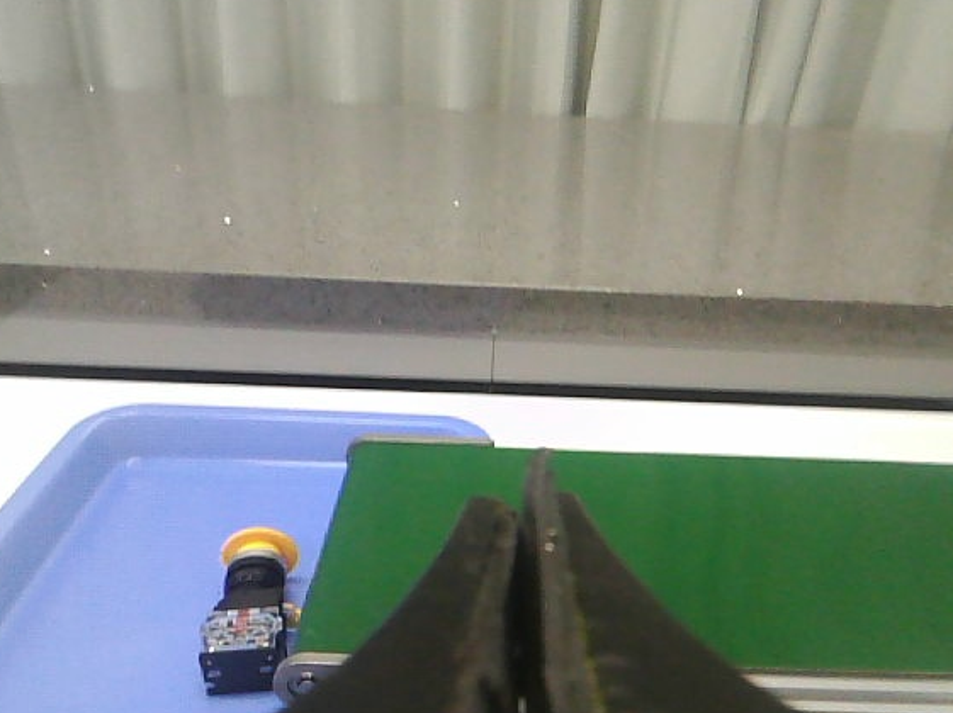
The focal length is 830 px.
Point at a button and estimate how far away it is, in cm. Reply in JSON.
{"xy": [250, 605], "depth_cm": 39.9}
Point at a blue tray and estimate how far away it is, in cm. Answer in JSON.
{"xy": [94, 550], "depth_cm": 46.3}
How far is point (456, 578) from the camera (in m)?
0.09
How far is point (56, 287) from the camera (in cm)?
59.2
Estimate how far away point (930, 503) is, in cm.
42.9
